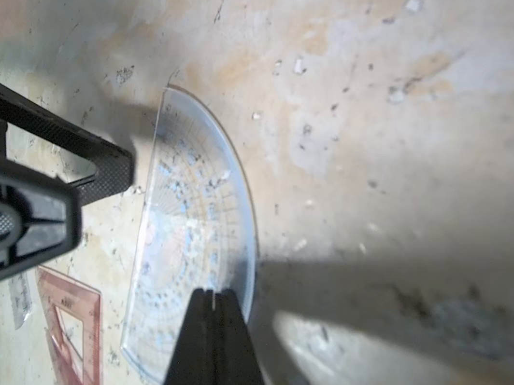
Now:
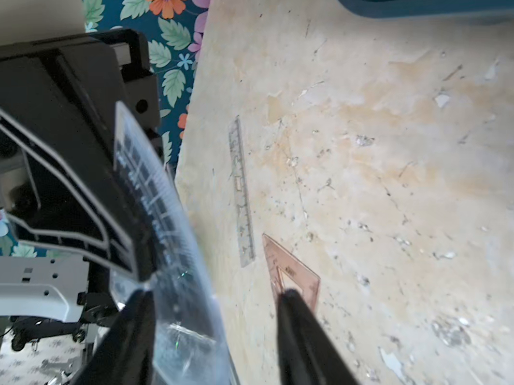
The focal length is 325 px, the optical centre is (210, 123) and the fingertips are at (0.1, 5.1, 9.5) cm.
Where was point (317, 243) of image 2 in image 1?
[93, 243]
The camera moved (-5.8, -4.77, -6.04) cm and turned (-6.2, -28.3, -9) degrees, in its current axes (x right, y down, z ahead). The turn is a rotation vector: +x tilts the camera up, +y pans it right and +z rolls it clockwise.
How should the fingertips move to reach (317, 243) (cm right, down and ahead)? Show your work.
Same point in image 1: (93, 243)
Lens distortion: small
Corrected for the turn = (93, 243) rotated by (6.2, 28.3, 9) degrees = (246, 193)
Parallax in x = 246 - 317 = -71 px
Pixels from centre = 246 - 210 = 36 px
Depth = (focal length * move right - pixels from centre * move ahead) / parallax = (325 * (-5.8) - 36 * (-6.04)) / (-71) = (-1885 - (-217.44)) / (-71) = -1667.56 / (-71) = 23.5 cm
Right of the camera ≈ 7.7 cm
Down from the camera ≈ 8.1 cm
From the fingertips = (right, down, depth) - fingertips = (7.7, 8.1, 23.5) - (0.1, 5.1, 9.5) = (7.6, 3.0, 14.0) cm
Between the fingers? no
